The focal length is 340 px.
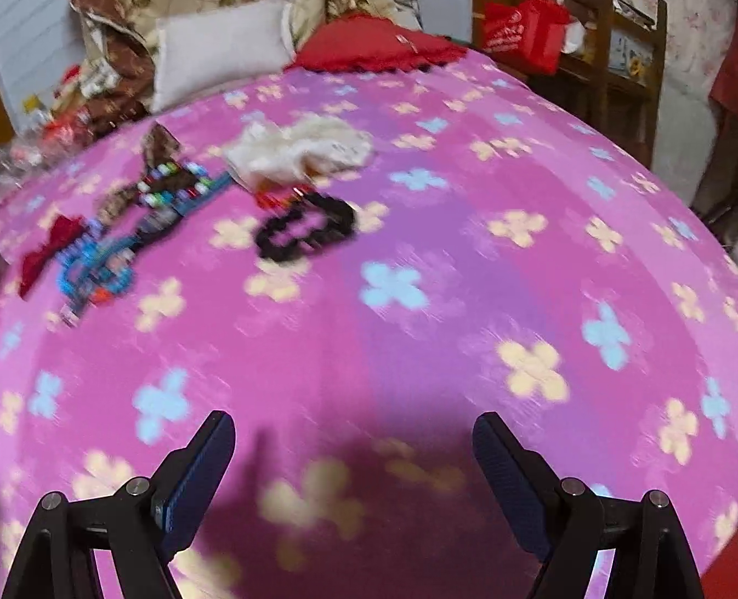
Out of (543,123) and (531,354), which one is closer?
(531,354)

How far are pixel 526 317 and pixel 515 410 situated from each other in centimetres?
5.8

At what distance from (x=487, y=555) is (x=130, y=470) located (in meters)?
0.175

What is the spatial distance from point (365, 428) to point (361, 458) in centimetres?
1.4

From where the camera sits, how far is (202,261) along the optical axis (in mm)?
220

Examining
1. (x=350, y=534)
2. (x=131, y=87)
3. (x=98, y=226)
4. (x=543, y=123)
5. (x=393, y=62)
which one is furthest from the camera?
(x=131, y=87)

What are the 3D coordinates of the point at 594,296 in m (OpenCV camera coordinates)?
(0.149, -0.005, 0.188)

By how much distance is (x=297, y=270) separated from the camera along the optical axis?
208 mm

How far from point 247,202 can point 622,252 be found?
314 mm

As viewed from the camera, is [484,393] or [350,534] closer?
[350,534]

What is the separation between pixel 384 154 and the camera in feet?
1.008

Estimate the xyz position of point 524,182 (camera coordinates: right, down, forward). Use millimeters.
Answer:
(143, -108, 274)

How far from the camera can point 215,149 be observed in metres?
0.353

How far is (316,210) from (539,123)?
0.373 metres

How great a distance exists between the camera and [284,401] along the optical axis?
0.500ft

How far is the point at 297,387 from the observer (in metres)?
0.157

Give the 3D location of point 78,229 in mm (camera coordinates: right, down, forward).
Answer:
(-293, -80, 245)

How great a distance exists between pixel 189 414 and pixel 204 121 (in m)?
0.482

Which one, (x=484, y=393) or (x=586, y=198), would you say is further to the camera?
(x=586, y=198)

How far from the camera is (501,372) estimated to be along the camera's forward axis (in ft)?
0.518

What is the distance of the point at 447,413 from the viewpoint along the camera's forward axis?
0.146m

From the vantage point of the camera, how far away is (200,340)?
0.579 ft

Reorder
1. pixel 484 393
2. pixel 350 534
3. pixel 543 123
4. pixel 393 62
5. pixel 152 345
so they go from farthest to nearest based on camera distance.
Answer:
1. pixel 393 62
2. pixel 543 123
3. pixel 152 345
4. pixel 484 393
5. pixel 350 534
